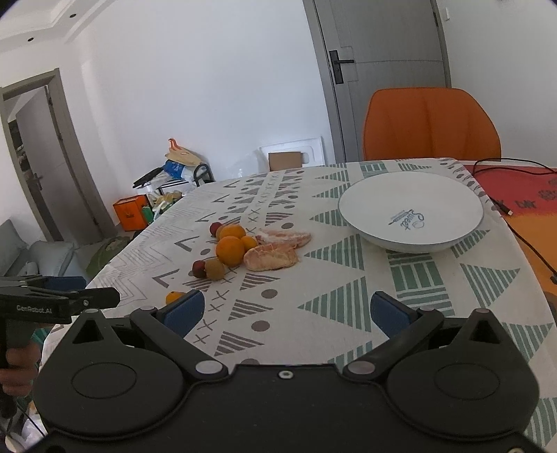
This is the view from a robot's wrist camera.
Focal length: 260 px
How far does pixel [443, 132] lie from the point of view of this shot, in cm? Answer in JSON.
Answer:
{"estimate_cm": 69.1}
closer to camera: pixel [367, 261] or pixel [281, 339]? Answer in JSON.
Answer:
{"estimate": "pixel [281, 339]"}
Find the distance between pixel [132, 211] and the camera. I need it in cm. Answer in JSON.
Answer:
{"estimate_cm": 227.1}
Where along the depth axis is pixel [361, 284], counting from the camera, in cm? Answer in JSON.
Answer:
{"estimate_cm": 27.1}
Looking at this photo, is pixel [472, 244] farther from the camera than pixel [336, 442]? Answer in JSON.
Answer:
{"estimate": true}
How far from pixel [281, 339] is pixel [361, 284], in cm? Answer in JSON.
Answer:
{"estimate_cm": 10.5}
